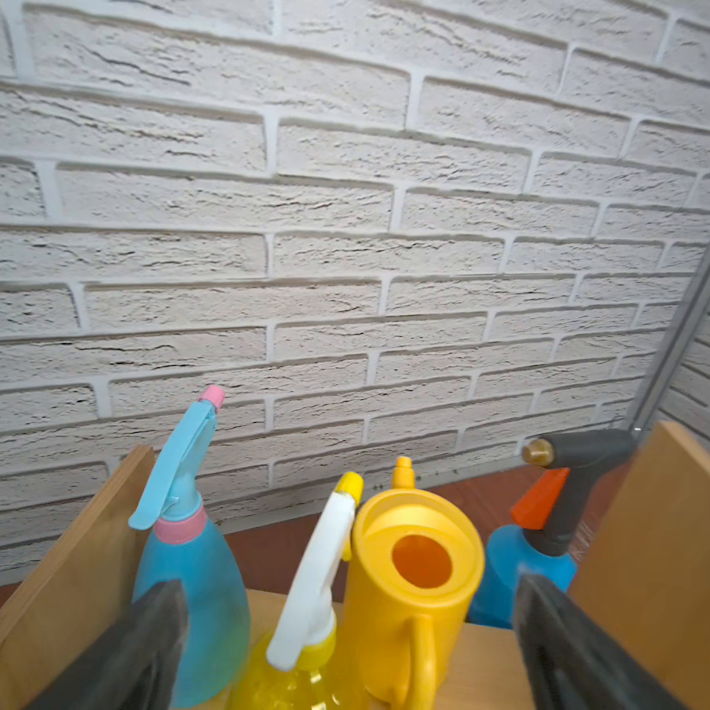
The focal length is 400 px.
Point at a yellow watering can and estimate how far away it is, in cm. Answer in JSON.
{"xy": [416, 568], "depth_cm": 28.7}
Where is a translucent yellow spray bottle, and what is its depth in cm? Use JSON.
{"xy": [313, 667], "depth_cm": 19.8}
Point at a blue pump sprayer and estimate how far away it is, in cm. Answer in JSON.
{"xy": [187, 553], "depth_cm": 24.8}
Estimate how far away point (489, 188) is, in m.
0.45
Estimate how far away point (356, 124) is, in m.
0.37
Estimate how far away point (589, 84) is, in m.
0.43
